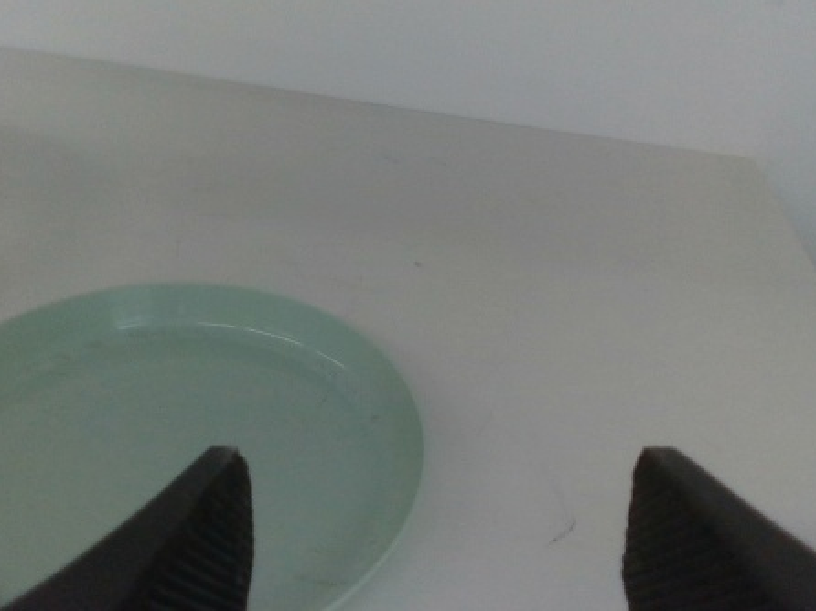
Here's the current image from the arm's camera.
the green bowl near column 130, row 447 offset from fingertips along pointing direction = 17.3 cm
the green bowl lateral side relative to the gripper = Left
